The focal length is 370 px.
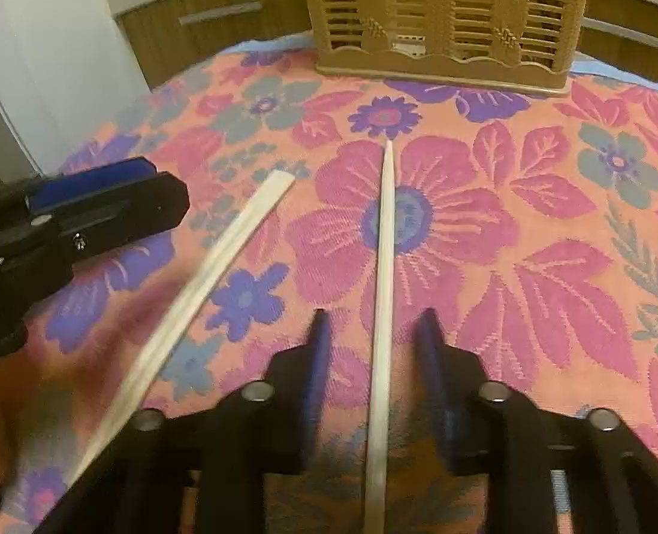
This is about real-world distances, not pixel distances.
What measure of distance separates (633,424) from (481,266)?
0.089 m

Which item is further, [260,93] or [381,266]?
[260,93]

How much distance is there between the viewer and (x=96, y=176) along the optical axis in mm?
131

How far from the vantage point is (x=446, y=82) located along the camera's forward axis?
0.689 ft

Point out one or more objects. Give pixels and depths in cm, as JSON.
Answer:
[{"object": "single pale chopstick", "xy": [382, 324], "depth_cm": 13.2}]

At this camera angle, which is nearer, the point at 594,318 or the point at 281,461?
the point at 281,461

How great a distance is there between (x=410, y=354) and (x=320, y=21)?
21.7cm

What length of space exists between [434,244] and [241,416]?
0.105 meters

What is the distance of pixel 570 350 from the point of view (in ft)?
0.364

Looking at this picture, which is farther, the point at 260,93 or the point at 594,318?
the point at 260,93

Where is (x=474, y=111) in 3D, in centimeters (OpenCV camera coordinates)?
(8.5, -9.2, 19.2)

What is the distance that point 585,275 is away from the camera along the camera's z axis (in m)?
0.124

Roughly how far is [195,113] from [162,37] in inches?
14.10

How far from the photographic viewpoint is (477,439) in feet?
0.228

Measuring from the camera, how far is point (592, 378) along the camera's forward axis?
10.3 centimetres

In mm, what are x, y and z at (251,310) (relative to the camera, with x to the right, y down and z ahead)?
(-31, 18, 146)

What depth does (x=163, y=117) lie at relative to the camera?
25.0cm

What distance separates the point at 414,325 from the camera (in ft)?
0.426
